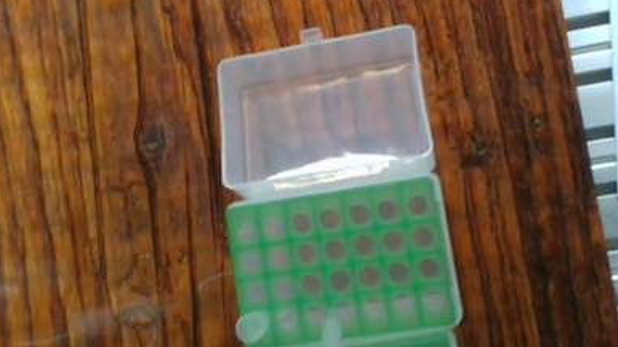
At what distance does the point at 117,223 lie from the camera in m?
0.58

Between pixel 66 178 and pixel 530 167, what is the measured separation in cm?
36.0

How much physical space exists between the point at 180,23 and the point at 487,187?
10.49 inches

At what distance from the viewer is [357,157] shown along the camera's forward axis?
0.54 m

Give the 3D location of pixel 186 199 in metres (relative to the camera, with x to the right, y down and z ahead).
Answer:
(-0.095, 0.020, 0.568)

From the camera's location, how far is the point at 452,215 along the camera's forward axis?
1.731 ft

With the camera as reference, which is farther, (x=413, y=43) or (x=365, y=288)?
(x=413, y=43)

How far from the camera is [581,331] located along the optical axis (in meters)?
0.51

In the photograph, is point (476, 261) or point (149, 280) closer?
point (476, 261)

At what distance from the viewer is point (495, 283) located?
52.2 cm

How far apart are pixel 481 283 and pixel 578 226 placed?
81 millimetres

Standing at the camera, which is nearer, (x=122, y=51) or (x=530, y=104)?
(x=530, y=104)

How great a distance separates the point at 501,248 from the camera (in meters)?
0.52

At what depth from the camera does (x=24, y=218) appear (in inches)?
23.42

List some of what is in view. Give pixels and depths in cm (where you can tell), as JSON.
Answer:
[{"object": "clear lid", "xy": [325, 107]}, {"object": "green holder", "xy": [338, 263], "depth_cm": 40.8}]

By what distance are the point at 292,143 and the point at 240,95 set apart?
0.07 m

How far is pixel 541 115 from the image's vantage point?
51.3cm

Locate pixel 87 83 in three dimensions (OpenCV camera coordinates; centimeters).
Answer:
(-17.5, -7.1, 58.3)
